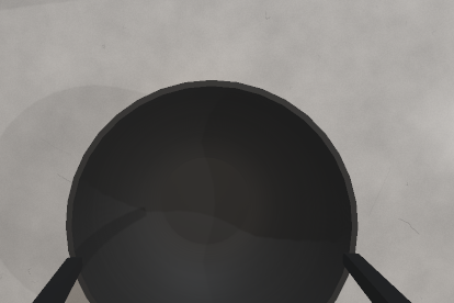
Input: Could you work out how far sideways the hand needs to shift to line up with the bowl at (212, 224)? Measure in mm. Answer in JSON. Count left as positive.
Output: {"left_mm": -6}
Input: Could you work out how far sideways the hand needs to shift to line up with the spot at (216, 55)? Measure in mm. Answer in JSON. Count left as positive.
Output: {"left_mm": -9}
Input: Could you work out how far sideways the hand needs to shift to line up with the spot at (450, 29)? Measure in mm. Answer in JSON. Use signs: + is left.
Output: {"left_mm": -161}
Input: How much up-down offset separates the spot at (216, 55) from the TCP's approach line in the tool frame? Measure in mm. Answer in JSON. Count down as positive.
Output: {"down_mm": -88}
Input: Which way, up or down in its own camera frame, should the end effector shift to point directly at the spot at (450, 29)? Answer in JSON.
Output: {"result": "up"}
Input: What's the depth to the bowl? Measure in mm. Answer in JSON.
Output: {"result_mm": 216}
